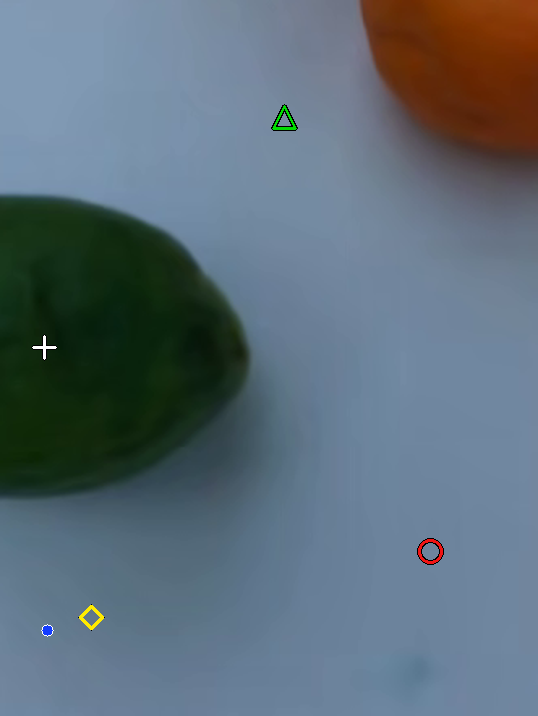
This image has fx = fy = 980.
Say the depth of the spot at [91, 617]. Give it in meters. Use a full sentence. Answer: The spot at [91, 617] sits 0.232m from the camera.
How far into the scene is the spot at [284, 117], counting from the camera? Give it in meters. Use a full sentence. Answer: Judging by eye, the spot at [284, 117] is 0.243m from the camera.
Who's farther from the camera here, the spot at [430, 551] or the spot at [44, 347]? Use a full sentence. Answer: Between the spot at [430, 551] and the spot at [44, 347], the greater distance from the camera belongs to the spot at [430, 551].
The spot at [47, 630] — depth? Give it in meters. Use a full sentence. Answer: The distance from the camera to the spot at [47, 630] is 0.233m.
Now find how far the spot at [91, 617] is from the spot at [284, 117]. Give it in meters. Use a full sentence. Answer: The spot at [91, 617] lies at a distance from the spot at [284, 117] of about 0.129m.
